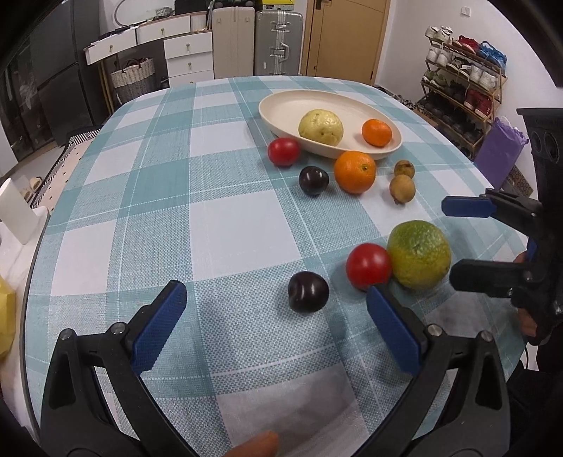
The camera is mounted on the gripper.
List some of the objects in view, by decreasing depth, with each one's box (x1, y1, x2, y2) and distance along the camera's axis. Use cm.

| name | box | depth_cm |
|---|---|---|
| woven basket | [111, 58, 157, 104] | 105.7 |
| beige oval plate | [259, 90, 402, 160] | 28.6 |
| red cherry tomato | [268, 138, 300, 166] | 19.7 |
| pale yellow fruit | [298, 109, 344, 146] | 19.2 |
| dark cherry | [299, 166, 329, 196] | 17.7 |
| red cherry tomato | [346, 243, 392, 291] | 12.0 |
| dark cherry | [288, 271, 329, 313] | 11.3 |
| green citrus fruit | [387, 220, 451, 290] | 11.0 |

